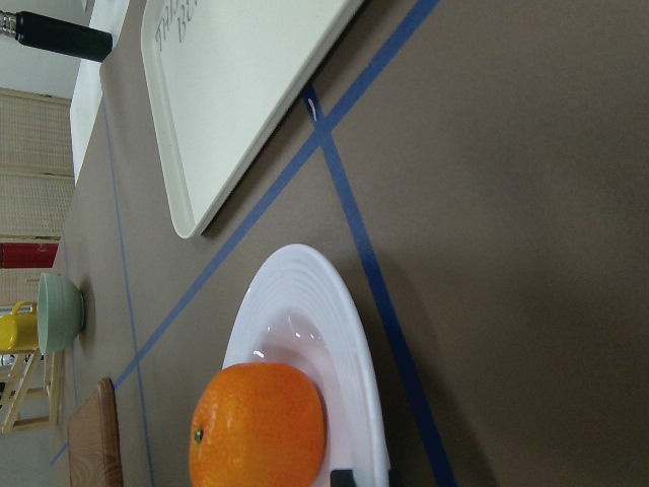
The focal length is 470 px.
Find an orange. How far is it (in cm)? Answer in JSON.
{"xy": [258, 423], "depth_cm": 18.3}
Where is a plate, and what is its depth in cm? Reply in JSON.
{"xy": [298, 320], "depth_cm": 22.2}
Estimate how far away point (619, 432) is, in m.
0.137
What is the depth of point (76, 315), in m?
0.762
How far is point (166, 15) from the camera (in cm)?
45.6
